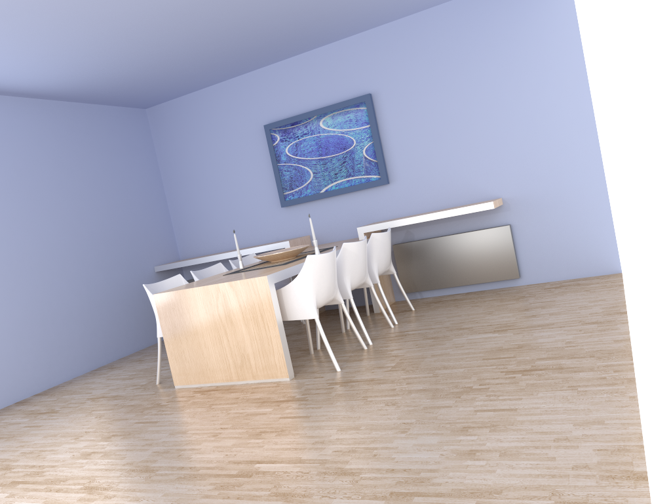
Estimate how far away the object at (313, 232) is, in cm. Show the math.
Opposite edges: (309, 215), (317, 254)
True size: about 32.8 cm
Apparent size = sqrt((317 - 309)^2 + (254 - 215)^2) = 40 px
Focal length: about 580 px
Distance = focal length * true size / apparent size = 580 * 32.8 / 40 = 475.6 cm
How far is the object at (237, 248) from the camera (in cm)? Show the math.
Opposite edges: (234, 229), (241, 268)
True size: about 34.6 cm
Apparent size = sqrt((241 - 234)^2 + (268 - 229)^2) = 40 px
Distance = focal length * true size / apparent size = 580 * 34.6 / 40 = 501.7 cm
